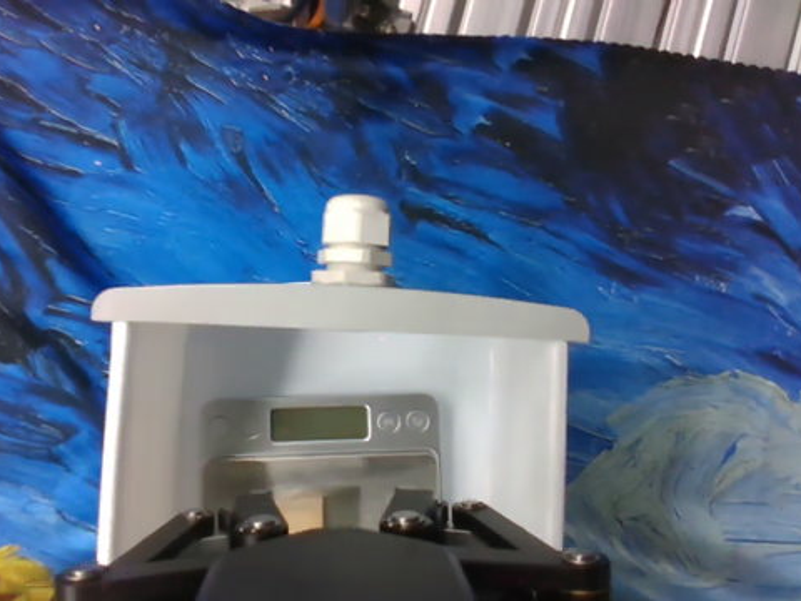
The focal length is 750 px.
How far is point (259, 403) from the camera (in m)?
0.325
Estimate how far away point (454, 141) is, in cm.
44.6
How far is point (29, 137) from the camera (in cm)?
44.4
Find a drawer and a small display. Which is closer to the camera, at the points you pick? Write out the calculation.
Drawer: pixel (142, 416), depth ~ 27.5 cm
Small display: pixel (327, 423), depth ~ 32.4 cm
Depths: 27.5 < 32.4
Closer to the camera: drawer
